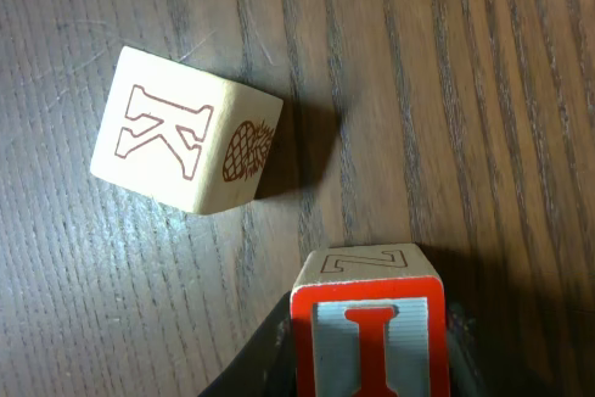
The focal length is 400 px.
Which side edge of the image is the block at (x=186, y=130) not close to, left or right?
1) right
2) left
1
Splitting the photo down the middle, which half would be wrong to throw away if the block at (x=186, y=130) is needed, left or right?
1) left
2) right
1
